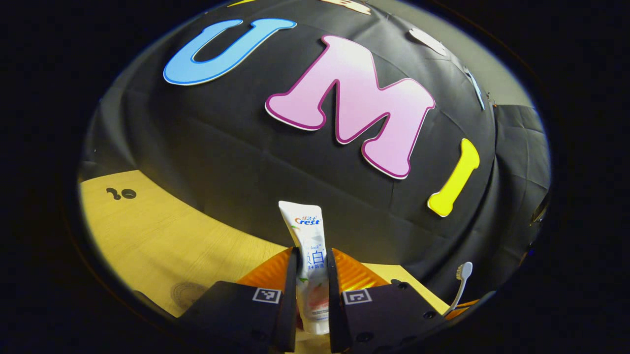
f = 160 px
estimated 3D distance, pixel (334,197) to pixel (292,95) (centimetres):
26.1
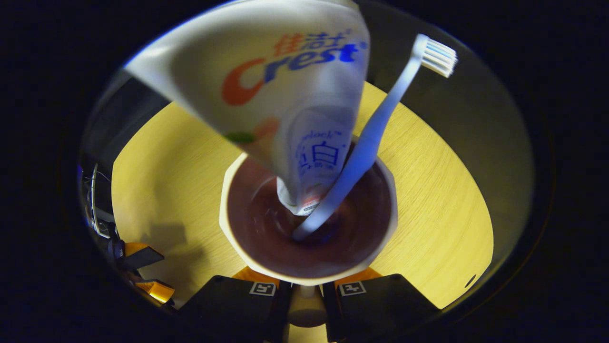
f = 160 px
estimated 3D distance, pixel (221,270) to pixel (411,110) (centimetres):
42.7
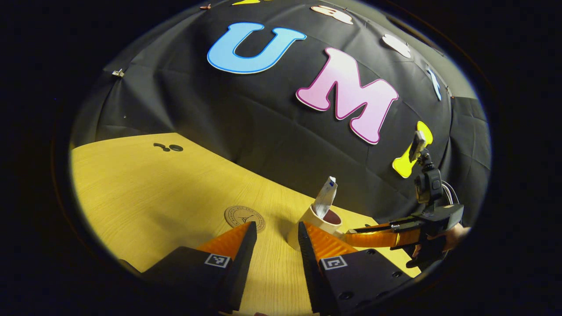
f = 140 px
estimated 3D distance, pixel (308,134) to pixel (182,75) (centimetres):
59.1
